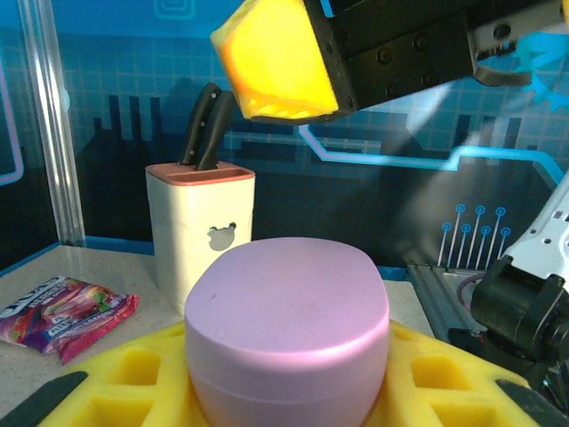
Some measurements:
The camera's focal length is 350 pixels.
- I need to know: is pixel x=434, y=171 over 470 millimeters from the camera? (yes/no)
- Yes.
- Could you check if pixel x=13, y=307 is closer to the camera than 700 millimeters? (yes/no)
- Yes.
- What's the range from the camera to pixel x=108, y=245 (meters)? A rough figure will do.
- I'd estimate 0.76 meters.
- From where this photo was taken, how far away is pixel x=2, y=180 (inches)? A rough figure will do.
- I'd estimate 24 inches.
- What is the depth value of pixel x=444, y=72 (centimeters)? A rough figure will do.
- I'd estimate 14 centimeters.
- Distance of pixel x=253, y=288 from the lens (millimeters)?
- Roughly 66 millimeters.
